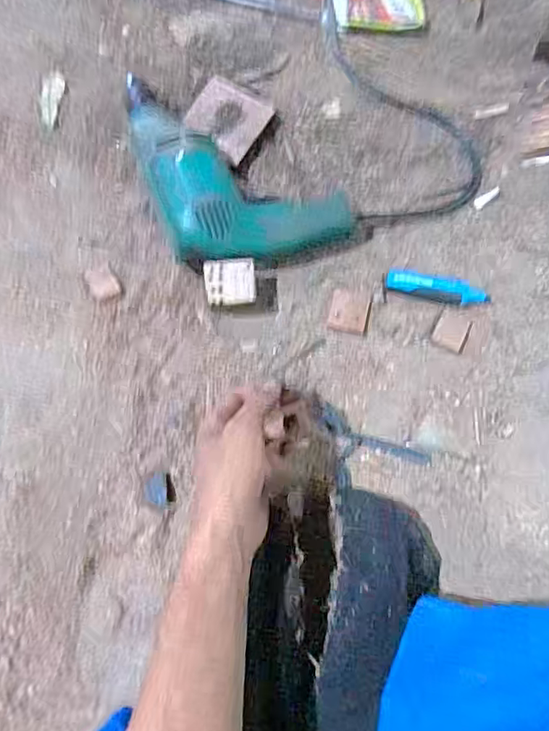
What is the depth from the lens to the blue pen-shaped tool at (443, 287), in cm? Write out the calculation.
Edge pixels: (384, 278), (490, 298)
True size parallel to the image plane ≈ 10.5 cm
Size in pixels = √((490 - 384)² + (298 - 278)²) = 108 px
Focal length ≈ 540 px
Depth = focal length · true size / size in pixels = 540 · 10.5 / 108 = 52.5 cm
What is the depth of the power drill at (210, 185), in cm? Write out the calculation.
Edge pixels: (127, 101), (354, 229)
True size parallel to the image plane ≈ 25.9 cm
Size in pixels = √((354 - 127)² + (229 - 101)²) = 261 px
Depth = focal length · true size / size in pixels = 540 · 25.9 / 261 = 53.6 cm
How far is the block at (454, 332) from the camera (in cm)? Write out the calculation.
Edge pixels: (460, 313), (445, 349)
True size parallel to the image plane ≈ 3.7 cm
Size in pixels = √((460 - 445)² + (349 - 313)²) = 39 px
Depth = focal length · true size / size in pixels = 540 · 3.7 / 39 = 51.2 cm
